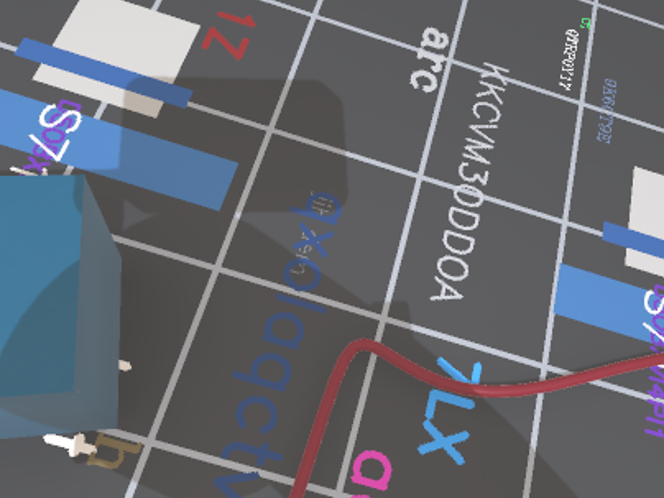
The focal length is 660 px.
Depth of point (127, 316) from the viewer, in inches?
Around 7.7 in
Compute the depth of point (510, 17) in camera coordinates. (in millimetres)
Around 260 mm
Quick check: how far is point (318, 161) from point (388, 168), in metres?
Around 0.024 m
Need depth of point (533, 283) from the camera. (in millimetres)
Around 214 mm
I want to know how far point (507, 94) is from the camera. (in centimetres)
Around 24.4 cm
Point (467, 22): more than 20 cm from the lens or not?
Yes
